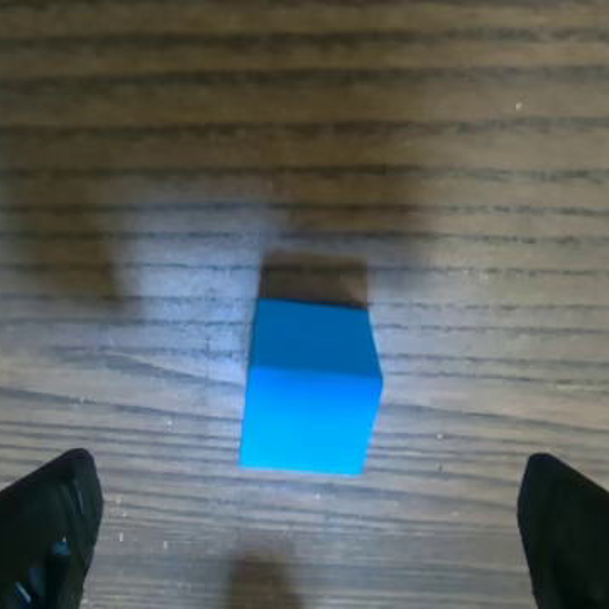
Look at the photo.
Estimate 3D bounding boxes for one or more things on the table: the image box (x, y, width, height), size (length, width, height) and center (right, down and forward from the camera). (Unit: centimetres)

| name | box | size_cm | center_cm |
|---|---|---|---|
| blue cube | [240, 299, 142, 176] | [2.6, 2.5, 2.8] | [0.1, 1.6, 12.0] |

